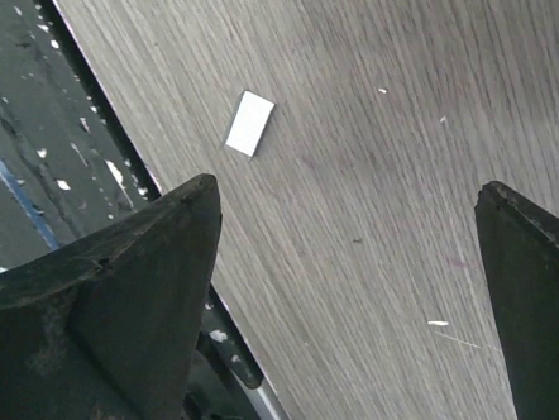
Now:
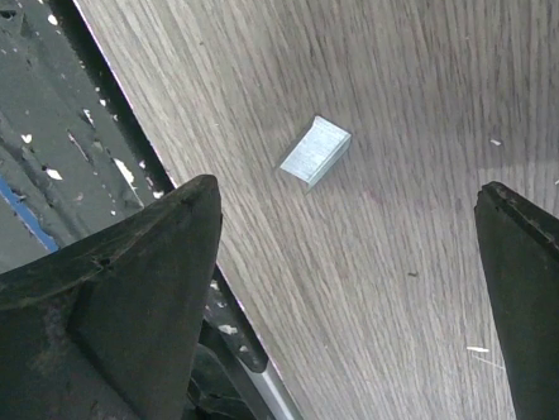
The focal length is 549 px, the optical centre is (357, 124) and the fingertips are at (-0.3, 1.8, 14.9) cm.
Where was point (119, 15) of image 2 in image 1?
[98, 32]
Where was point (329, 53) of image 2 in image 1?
[244, 35]
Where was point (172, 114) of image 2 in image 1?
[143, 110]
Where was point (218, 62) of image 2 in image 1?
[169, 58]
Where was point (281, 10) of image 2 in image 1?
[204, 6]
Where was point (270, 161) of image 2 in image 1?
[219, 140]
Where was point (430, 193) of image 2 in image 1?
[348, 149]
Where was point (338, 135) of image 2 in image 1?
[264, 106]
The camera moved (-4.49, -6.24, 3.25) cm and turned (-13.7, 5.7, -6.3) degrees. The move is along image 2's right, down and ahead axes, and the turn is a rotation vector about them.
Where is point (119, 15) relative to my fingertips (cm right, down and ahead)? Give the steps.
Same point in image 1: (98, 32)
Lens distortion: small
Without the rotation = (98, 32) rotated by (13.7, -5.7, 6.3) degrees = (24, -157)
Shift in y = -157 - 15 = -172 px
Pixels from centre = -157 - 124 = -281 px
Depth = (focal length · move down - pixels from centre · move ahead) / shift = (549 · (-6.24) - (-281) · 3.25) / (-172) = (-3425.76 - (-913.25)) / (-172) = -2512.51 / (-172) = 14.6 cm
Right of the camera = (x - centre x) · depth / focal length = (119 - 357) · 14.6 / 549 = -6.3 cm
Down from the camera = (y - centre y) · depth / focal length = (15 - 124) · 14.6 / 549 = -2.9 cm
Offset = (right, down, depth) - fingertips = (-6.3, -2.9, 14.6) - (-0.3, 1.8, 14.9) = (-6.0, -4.7, -0.3) cm
Would closing now pinch that exact spot? no
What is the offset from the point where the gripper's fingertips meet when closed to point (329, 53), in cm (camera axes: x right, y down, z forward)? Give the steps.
Same point in image 1: (244, 35)
Lens distortion: small
Without the rotation = (244, 35) rotated by (13.7, -5.7, 6.3) degrees = (194, -129)
Shift in y = -129 - 53 = -182 px
Pixels from centre = -129 - 124 = -253 px
Depth = (focal length · move down - pixels from centre · move ahead) / shift = (549 · (-6.24) - (-253) · 3.25) / (-182) = (-3425.76 - (-822.25)) / (-182) = -2603.51 / (-182) = 14.3 cm
Right of the camera = (x - centre x) · depth / focal length = (329 - 357) · 14.3 / 549 = -0.7 cm
Down from the camera = (y - centre y) · depth / focal length = (53 - 124) · 14.3 / 549 = -1.8 cm
Offset = (right, down, depth) - fingertips = (-0.7, -1.8, 14.3) - (-0.3, 1.8, 14.9) = (-0.4, -3.6, -0.6) cm
Would closing now pinch that exact spot? no
